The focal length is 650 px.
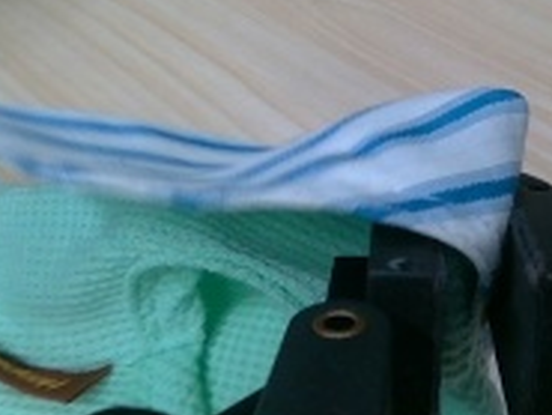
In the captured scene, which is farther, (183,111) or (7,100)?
(7,100)

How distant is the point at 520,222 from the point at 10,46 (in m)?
0.250

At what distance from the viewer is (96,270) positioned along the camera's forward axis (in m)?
0.206

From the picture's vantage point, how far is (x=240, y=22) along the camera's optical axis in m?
0.268

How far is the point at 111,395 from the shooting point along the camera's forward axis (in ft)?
0.637

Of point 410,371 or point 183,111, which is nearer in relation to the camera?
point 410,371

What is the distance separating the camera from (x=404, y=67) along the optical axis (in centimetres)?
24.0

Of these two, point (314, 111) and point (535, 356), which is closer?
point (535, 356)

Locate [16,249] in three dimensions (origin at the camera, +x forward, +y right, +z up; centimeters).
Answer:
(22.3, -8.0, -1.3)

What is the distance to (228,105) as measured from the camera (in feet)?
0.802

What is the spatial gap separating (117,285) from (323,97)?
0.316 ft

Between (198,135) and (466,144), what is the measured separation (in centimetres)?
15.0

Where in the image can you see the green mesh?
(61, 294)

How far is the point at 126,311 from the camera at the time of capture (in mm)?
202

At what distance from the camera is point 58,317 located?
8.22 inches

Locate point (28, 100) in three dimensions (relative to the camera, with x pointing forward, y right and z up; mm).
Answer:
(264, -92, 41)

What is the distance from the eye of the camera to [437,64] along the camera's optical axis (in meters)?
0.238

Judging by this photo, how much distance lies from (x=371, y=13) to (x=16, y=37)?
14.6 centimetres
